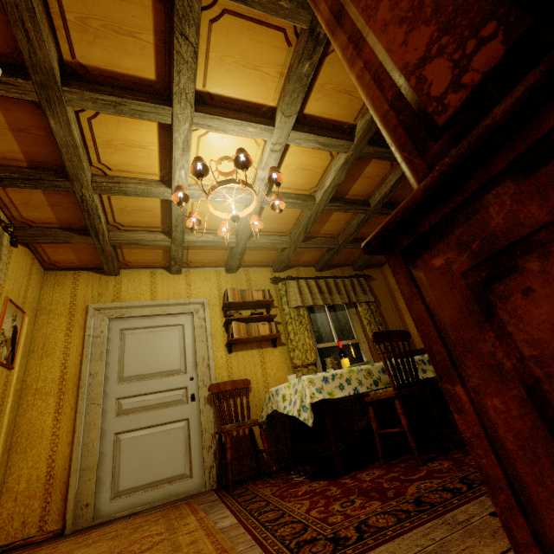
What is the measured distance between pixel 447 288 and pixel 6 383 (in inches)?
153

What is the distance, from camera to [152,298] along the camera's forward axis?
13.0 ft

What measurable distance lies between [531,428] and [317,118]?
8.95 feet

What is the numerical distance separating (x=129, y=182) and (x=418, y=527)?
326cm

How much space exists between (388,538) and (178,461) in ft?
8.99

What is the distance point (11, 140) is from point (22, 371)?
2.40 meters

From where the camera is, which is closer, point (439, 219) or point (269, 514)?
point (439, 219)

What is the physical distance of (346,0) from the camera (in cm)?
85

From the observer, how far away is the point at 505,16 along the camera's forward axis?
46 centimetres

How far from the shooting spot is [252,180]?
3.07 meters

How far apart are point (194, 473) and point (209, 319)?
1.84 metres

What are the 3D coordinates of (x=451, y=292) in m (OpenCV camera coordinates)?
(0.34, 0.03, 0.55)

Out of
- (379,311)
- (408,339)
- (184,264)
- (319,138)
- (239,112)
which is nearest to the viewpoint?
(239,112)

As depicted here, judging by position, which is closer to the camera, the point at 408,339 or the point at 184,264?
the point at 408,339

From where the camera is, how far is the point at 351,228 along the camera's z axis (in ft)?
13.6

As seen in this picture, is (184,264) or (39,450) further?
(184,264)

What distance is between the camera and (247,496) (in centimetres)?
247

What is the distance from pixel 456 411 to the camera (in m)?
0.54

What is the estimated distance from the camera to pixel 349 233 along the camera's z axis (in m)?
4.22

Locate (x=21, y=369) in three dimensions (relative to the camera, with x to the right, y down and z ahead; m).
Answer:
(-2.81, 1.01, 3.04)

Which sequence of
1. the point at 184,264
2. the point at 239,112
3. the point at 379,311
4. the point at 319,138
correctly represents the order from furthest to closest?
the point at 379,311 > the point at 184,264 > the point at 319,138 > the point at 239,112

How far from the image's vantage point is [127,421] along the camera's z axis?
323 centimetres

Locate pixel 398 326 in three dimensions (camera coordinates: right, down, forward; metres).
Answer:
(2.27, 0.93, 5.17)
